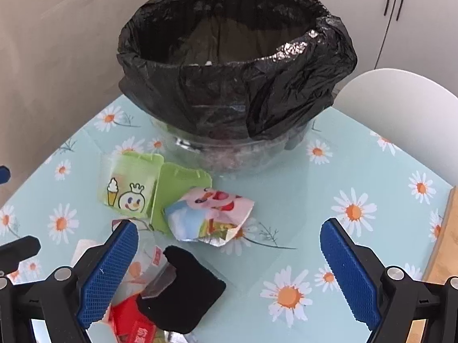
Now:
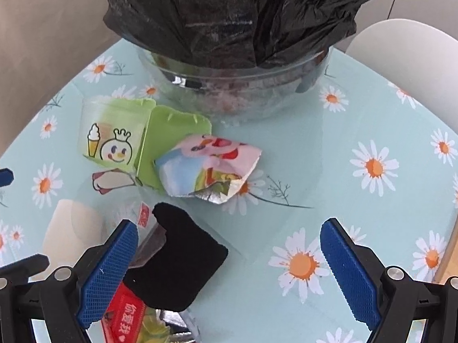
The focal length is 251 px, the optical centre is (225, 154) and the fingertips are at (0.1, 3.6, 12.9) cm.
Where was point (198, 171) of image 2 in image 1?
[201, 221]
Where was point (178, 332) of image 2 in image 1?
out of view
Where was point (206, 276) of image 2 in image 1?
[208, 305]
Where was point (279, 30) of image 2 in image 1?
[267, 113]
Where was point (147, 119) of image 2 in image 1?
[157, 174]
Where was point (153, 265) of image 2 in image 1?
[164, 296]
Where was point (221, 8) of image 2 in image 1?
[220, 95]
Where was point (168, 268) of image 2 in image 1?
[177, 298]
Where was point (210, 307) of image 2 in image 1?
[210, 331]
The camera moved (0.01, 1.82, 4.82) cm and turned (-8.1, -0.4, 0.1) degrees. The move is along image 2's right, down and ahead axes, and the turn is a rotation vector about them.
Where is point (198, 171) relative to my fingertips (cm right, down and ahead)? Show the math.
Match in image 1: (201, 221)
Lens distortion: too large to triangulate
Estimated depth ≈ 20.5 cm
Right of the camera = (x - centre x) × depth / focal length = (198 - 225) × 20.5 / 251 = -2.2 cm
Down from the camera = (y - centre y) × depth / focal length = (171 - 154) × 20.5 / 251 = 1.4 cm
From the fingertips = (right, down, depth) - fingertips = (-2.2, 1.4, 20.5) - (0.1, 3.6, 12.9) = (-2.3, -2.2, 7.6) cm
Between the fingers? no
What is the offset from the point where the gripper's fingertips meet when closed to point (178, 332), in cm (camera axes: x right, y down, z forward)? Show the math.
Match in image 1: out of view, so can't triangulate
Estimated depth ≈ 18.7 cm
Right of the camera ≈ -4.4 cm
Down from the camera ≈ 16.5 cm
From the fingertips = (right, down, depth) - fingertips = (-4.4, 16.5, 18.7) - (0.1, 3.6, 12.9) = (-4.5, 12.9, 5.8) cm
Between the fingers? no
